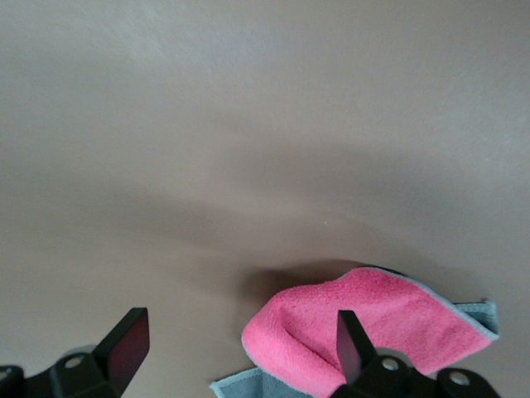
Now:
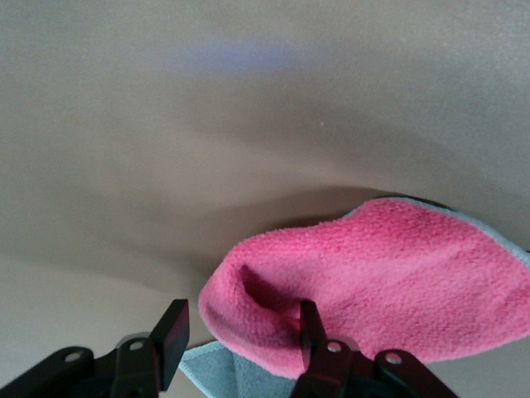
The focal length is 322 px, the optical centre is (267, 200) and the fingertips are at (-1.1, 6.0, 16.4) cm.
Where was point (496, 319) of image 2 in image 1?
[438, 348]
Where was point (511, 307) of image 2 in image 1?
[446, 339]
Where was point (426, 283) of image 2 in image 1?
[392, 323]
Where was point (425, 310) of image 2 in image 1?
[393, 343]
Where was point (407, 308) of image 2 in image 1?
[382, 342]
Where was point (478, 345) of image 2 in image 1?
[428, 367]
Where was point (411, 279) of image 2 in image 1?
[382, 321]
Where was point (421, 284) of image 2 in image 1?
[389, 324]
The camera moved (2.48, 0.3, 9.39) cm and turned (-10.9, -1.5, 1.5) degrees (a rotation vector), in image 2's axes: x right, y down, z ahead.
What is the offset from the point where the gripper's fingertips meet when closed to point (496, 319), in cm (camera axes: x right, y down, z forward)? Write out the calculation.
Same point in image 1: (438, 348)
Lens distortion: small
Corrected for the turn = (438, 348) rotated by (10.9, 1.5, -1.5) degrees = (440, 276)
Shift in x = 440 - 496 = -56 px
Pixels from centre = 440 - 267 = 173 px
Depth = (focal length * move right - pixels from centre * move ahead) / shift = (322 * 2.48 - 173 * 9.39) / (-56) = (798.56 - 1624.47) / (-56) = -825.91 / (-56) = 14.7 cm
Right of the camera ~ 10.6 cm
Down from the camera ~ 5.5 cm
Offset = (right, down, depth) - fingertips = (10.6, 5.5, 14.7) - (-1.1, 6.0, 16.4) = (11.7, -0.5, -1.7) cm
Would the fingertips close on that exact spot? no
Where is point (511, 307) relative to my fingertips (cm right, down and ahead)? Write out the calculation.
Same point in image 1: (446, 339)
Lens distortion: small
Corrected for the turn = (446, 339) rotated by (10.9, 1.5, -1.5) degrees = (449, 268)
Shift in x = 449 - 511 = -62 px
Pixels from centre = 449 - 267 = 182 px
Depth = (focal length * move right - pixels from centre * move ahead) / shift = (322 * 2.48 - 182 * 9.39) / (-62) = (798.56 - 1708.98) / (-62) = -910.42 / (-62) = 14.7 cm
Right of the camera ~ 11.3 cm
Down from the camera ~ 4.9 cm
Offset = (right, down, depth) - fingertips = (11.3, 4.9, 14.7) - (-1.1, 6.0, 16.4) = (12.4, -1.1, -1.7) cm
Would the fingertips close on that exact spot? no
